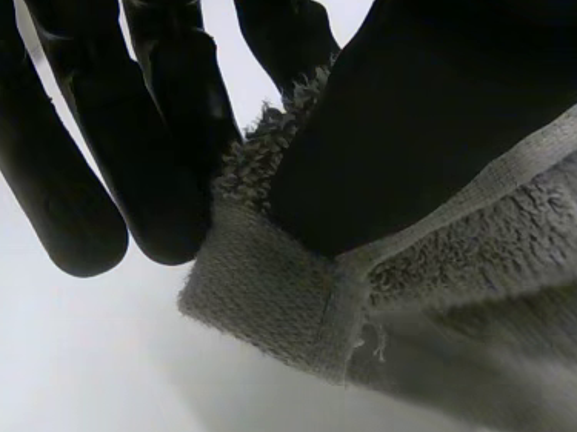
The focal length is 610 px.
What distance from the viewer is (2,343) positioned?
37.0 centimetres

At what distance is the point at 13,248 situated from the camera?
1.426ft

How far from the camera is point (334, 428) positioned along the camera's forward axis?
22.3 cm

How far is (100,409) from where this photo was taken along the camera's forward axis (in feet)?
0.950

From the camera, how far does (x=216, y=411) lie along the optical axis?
0.833 ft

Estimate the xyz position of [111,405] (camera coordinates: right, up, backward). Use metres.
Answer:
(-0.088, -0.094, -0.287)

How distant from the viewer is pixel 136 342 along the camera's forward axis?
30.5cm

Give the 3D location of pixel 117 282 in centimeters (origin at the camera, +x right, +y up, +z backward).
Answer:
(-9.9, -3.8, -34.3)

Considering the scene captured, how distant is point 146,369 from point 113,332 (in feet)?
0.134

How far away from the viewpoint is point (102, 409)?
0.289 meters

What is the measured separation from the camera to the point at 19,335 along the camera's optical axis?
36.4 centimetres

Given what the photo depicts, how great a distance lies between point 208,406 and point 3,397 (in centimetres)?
15.5

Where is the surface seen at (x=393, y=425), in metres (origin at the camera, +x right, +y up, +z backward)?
(0.037, -0.075, -0.213)

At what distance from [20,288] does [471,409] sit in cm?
31.0

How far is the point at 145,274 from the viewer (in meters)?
0.334
